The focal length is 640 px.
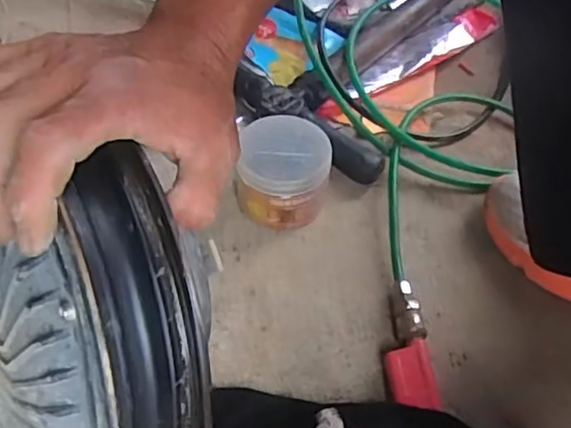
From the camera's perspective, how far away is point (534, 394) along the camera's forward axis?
50.1 centimetres

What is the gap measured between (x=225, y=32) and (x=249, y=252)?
0.26m

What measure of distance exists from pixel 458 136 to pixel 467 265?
16.1 centimetres

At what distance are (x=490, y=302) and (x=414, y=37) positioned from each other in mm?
360

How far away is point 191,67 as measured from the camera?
1.035 ft

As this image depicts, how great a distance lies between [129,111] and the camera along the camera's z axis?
0.28 meters

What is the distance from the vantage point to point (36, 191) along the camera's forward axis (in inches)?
10.08

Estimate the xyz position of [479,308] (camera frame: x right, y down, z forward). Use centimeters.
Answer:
(16.3, 7.8, 54.2)

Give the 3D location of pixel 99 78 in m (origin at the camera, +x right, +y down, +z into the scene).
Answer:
(-0.083, -0.061, 0.280)

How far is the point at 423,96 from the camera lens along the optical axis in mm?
708

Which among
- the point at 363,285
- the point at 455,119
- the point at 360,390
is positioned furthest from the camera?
the point at 455,119

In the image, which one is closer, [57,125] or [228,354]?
[57,125]

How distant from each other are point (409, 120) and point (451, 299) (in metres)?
0.20

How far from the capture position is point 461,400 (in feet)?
1.64

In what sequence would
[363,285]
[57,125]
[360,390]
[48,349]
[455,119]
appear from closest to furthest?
[57,125] < [48,349] < [360,390] < [363,285] < [455,119]

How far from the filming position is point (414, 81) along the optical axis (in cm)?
71.4

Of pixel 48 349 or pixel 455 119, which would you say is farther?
pixel 455 119

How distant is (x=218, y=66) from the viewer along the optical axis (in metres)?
0.33

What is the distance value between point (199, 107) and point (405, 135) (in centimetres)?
35.0

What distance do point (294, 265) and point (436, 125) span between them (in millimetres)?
241

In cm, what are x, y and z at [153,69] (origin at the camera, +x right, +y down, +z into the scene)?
(-6.3, -7.0, 30.1)

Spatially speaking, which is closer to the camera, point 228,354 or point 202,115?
point 202,115

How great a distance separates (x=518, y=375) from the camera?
1.672ft
